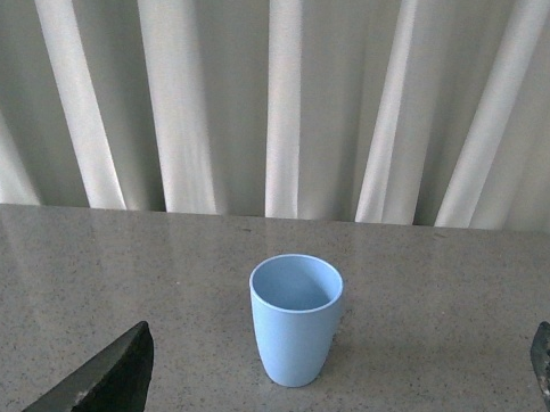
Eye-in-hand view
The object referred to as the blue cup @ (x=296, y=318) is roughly 12.0 centimetres long.
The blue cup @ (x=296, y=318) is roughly 7.0 centimetres across.
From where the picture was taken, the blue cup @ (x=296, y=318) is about 34.9 centimetres away.
